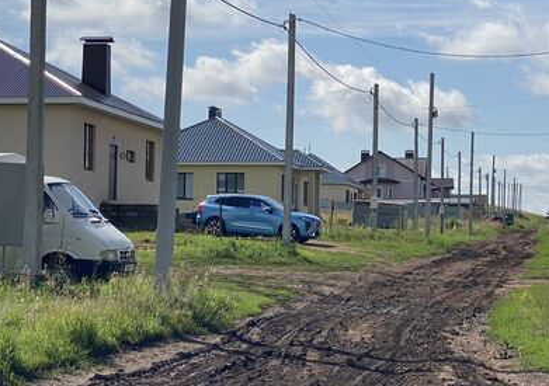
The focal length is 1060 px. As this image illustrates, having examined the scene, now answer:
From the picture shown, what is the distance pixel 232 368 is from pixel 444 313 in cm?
716

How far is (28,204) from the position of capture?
14.5 meters

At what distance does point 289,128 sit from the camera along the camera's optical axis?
30162 mm

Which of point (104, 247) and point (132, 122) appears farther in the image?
point (132, 122)

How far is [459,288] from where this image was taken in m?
23.3

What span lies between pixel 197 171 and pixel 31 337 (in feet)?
136

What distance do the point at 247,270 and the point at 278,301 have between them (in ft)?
19.4

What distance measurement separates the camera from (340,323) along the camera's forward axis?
51.2 feet

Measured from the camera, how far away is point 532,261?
3626 centimetres

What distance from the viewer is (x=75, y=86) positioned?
32.1m

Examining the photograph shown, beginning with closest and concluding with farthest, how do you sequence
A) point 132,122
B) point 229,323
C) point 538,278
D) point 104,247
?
point 229,323
point 104,247
point 538,278
point 132,122

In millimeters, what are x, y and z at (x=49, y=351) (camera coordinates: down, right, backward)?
(1615, -2288, -10817)

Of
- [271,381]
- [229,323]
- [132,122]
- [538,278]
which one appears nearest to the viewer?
[271,381]

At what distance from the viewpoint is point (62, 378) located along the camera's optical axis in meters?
10.3

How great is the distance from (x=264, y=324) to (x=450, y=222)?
205ft

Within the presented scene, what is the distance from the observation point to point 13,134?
3116 centimetres

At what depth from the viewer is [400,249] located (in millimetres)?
38765

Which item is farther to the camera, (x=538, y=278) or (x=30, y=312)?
(x=538, y=278)

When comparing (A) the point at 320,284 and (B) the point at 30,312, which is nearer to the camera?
(B) the point at 30,312

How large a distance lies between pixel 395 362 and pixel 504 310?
20.8ft

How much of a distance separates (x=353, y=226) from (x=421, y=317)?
1198 inches

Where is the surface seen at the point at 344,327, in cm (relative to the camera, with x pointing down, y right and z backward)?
(191, 100, -1515)

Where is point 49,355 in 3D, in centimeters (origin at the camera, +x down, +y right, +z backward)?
(165, -227, -1075)
